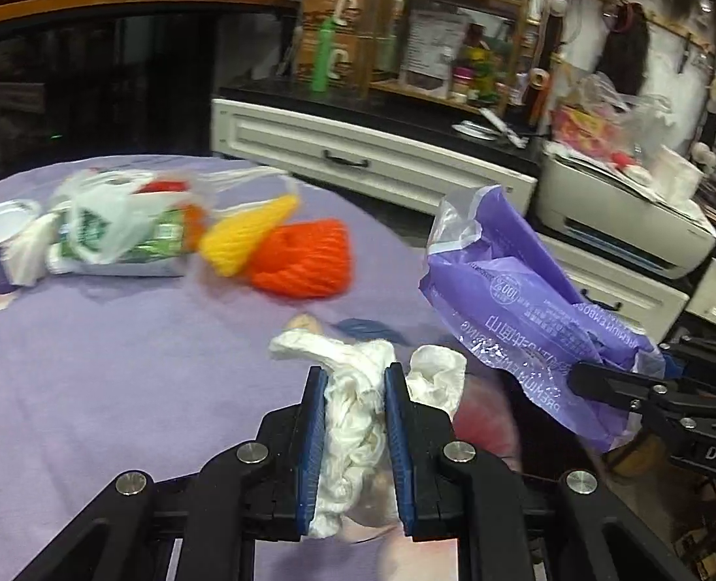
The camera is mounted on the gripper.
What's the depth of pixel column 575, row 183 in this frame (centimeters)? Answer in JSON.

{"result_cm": 65.1}

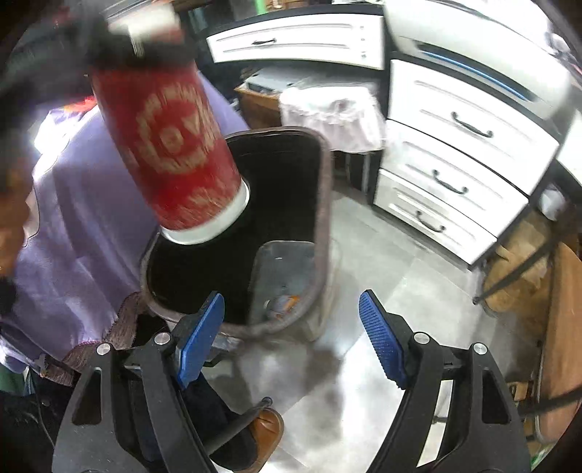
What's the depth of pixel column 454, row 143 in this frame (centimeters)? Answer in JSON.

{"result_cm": 39.3}

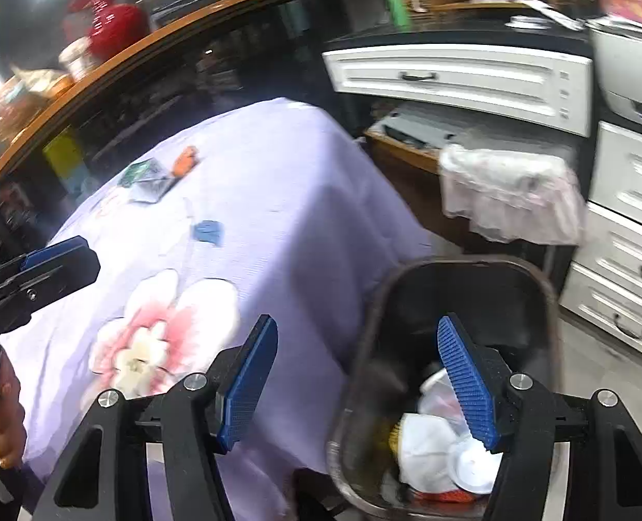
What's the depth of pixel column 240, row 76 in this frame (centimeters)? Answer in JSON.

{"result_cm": 156.4}

